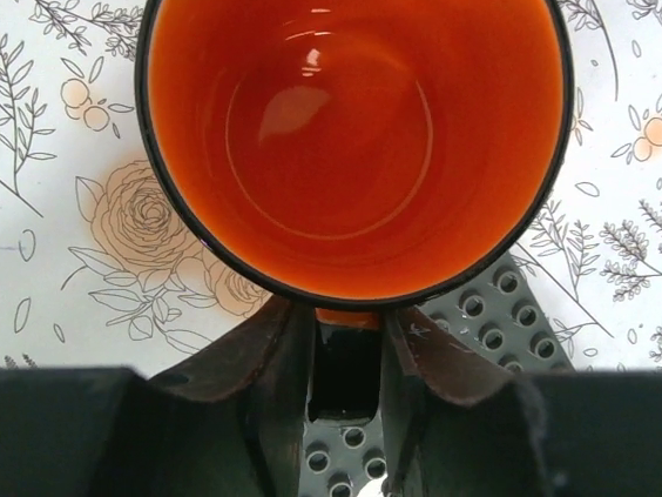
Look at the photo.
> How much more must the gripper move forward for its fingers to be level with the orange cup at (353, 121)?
Roughly 4.7 cm ahead of the tips.
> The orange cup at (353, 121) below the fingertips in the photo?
No.
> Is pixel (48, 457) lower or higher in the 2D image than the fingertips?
Pixel (48, 457) is lower in the 2D image.
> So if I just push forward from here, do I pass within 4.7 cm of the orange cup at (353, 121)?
yes
